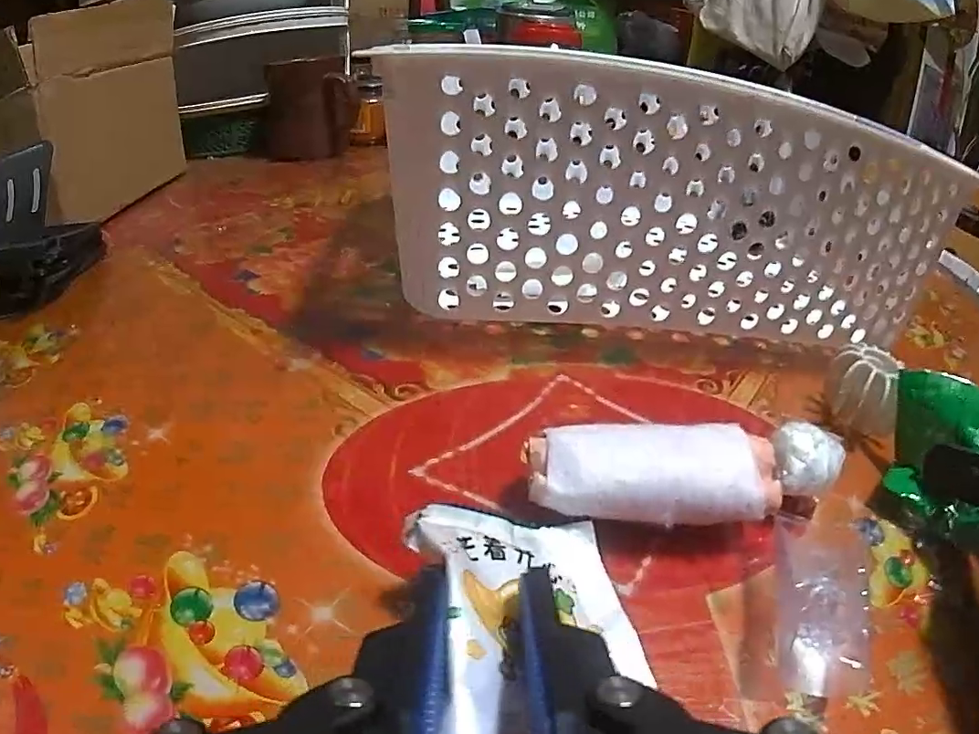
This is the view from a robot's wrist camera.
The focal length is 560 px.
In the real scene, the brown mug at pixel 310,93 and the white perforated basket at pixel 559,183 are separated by 16.5 inches, point to point.
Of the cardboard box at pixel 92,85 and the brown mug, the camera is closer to the cardboard box.
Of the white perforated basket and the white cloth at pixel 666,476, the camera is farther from the white perforated basket.
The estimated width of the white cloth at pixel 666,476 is 1.1 inches.
